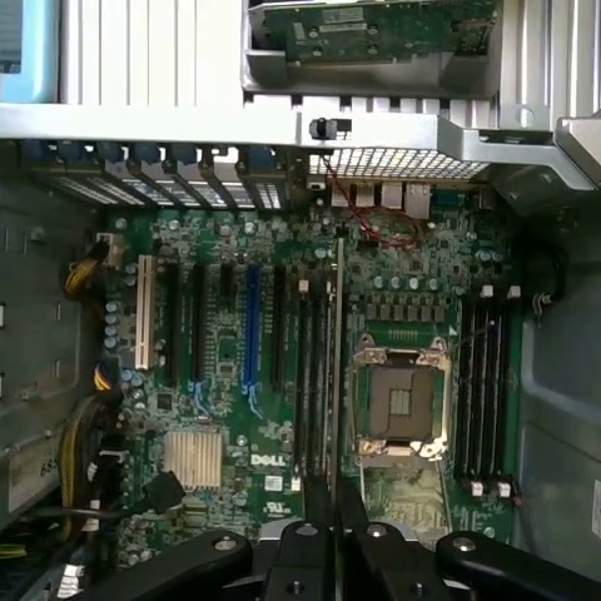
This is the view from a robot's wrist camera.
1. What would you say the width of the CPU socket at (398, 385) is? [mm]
77mm
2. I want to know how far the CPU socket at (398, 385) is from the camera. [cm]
37.9cm
